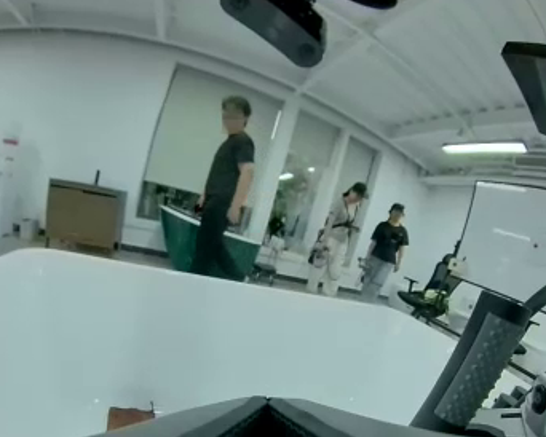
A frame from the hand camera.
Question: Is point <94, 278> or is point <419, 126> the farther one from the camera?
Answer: Point <419, 126>

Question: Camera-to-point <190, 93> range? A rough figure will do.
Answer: 3.0 m

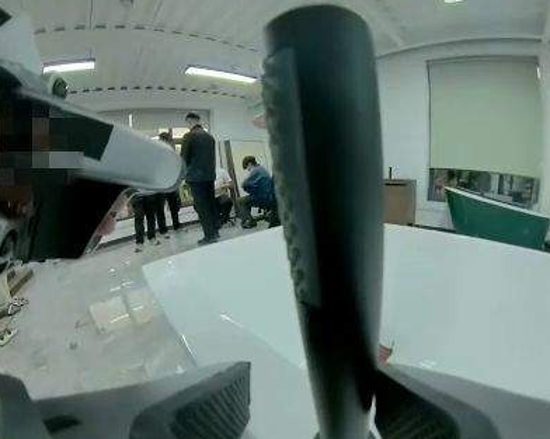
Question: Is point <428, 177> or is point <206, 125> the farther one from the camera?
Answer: Point <206, 125>

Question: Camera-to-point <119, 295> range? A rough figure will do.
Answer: 1.6 m

